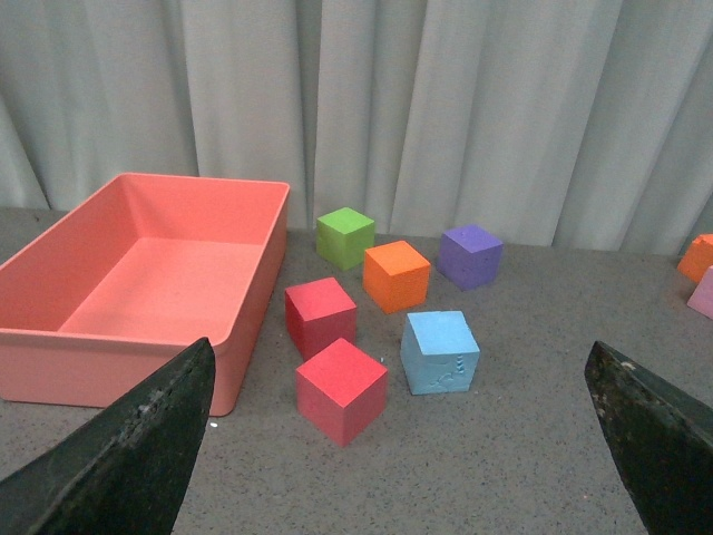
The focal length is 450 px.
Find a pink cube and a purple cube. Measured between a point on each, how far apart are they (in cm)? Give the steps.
Pink cube: pixel (342, 383), depth ≈ 38.2 cm
Purple cube: pixel (469, 255), depth ≈ 58.0 cm
Offset across the image ≈ 19.8 cm
Depth offset = 58.0 - 38.2 = 19.8 cm
Distance = √(offset across the image² + depth offset²) = √(19.8² + 19.8²) = 28.0 cm
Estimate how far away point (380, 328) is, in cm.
53.2
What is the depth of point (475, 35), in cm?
56.1
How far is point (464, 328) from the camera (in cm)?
45.0
